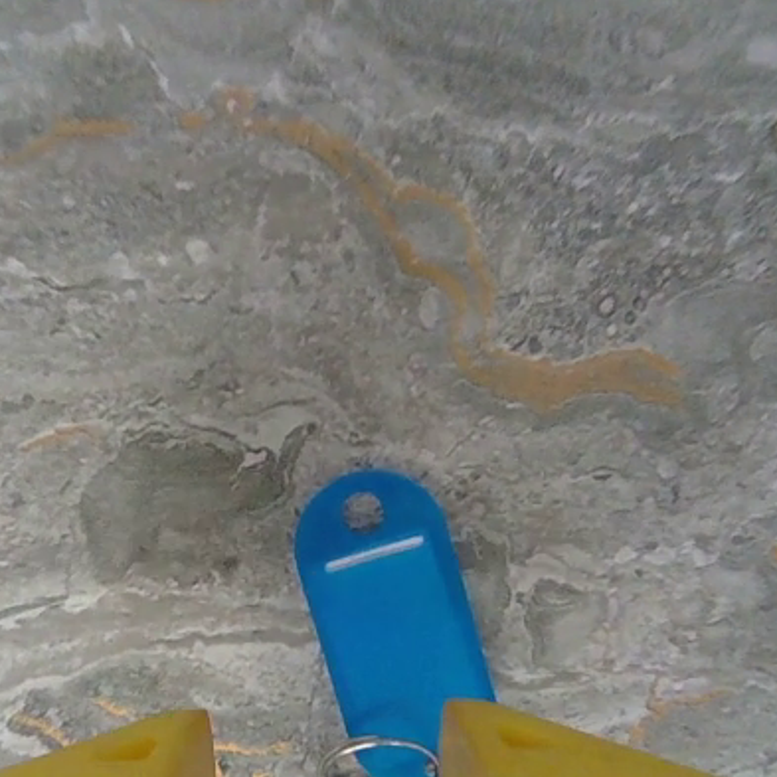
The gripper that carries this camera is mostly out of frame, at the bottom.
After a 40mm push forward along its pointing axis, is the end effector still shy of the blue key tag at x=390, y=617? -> no
